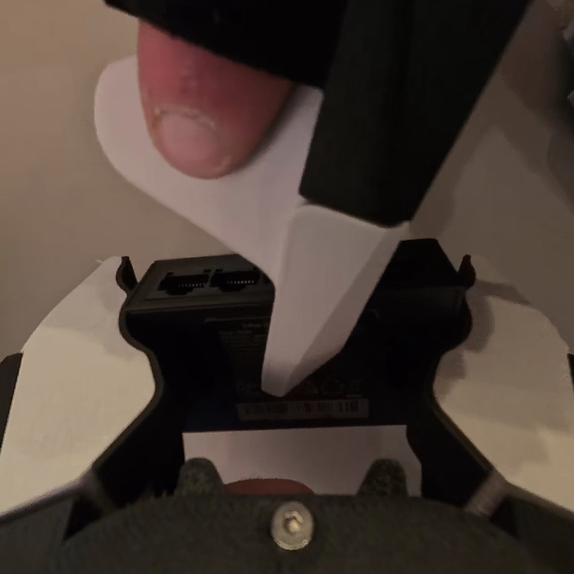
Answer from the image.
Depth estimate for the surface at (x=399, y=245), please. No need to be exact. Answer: 0.10 m.
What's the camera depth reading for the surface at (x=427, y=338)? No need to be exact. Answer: 0.09 m.
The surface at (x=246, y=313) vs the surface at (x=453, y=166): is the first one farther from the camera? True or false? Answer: False.
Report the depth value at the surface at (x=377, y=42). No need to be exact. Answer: 0.03 m.
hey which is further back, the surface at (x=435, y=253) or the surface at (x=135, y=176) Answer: The surface at (x=435, y=253).
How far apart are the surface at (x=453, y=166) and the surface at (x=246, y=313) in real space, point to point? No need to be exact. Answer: 0.23 m.
